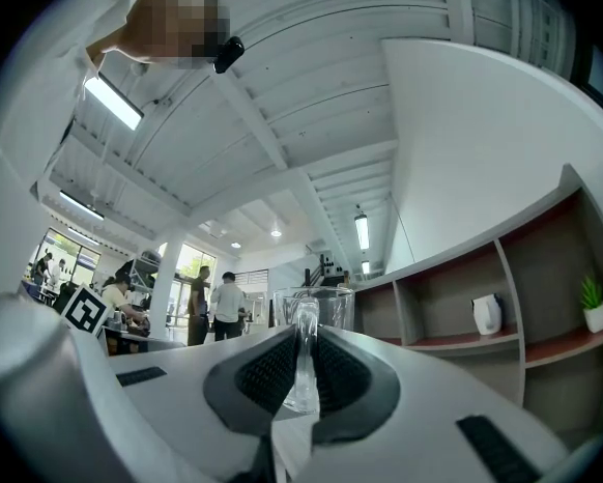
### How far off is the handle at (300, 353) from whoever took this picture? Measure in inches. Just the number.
3.6

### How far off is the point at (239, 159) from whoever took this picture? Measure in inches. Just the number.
70.0

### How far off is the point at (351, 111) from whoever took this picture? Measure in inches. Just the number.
50.0

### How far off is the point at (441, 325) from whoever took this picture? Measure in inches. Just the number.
13.6

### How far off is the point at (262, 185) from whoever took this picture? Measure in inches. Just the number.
73.7

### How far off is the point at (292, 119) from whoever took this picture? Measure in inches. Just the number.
54.4

